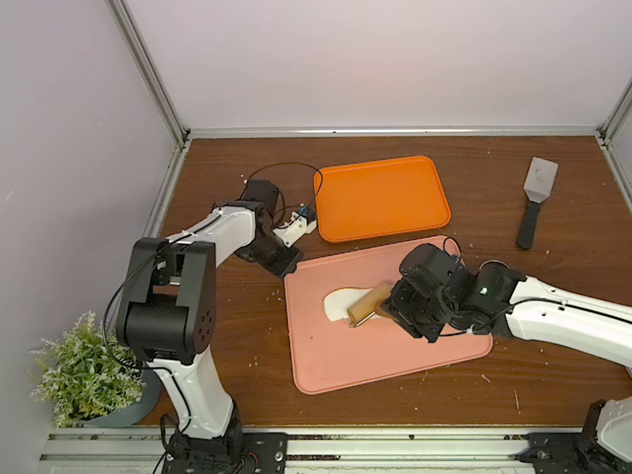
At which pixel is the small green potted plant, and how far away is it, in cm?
(91, 375), 66.9 cm
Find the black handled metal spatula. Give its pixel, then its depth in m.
(538, 182), 1.124 m
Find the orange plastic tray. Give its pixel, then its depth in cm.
(385, 199), 112.9 cm
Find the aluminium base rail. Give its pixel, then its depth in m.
(316, 459), 0.759 m
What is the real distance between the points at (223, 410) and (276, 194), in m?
0.370
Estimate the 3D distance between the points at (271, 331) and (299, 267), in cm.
14.4
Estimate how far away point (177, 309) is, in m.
0.506
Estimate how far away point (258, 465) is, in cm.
74.1
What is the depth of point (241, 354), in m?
0.867
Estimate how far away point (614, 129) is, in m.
1.235
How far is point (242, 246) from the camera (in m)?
0.686
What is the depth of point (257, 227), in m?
0.729
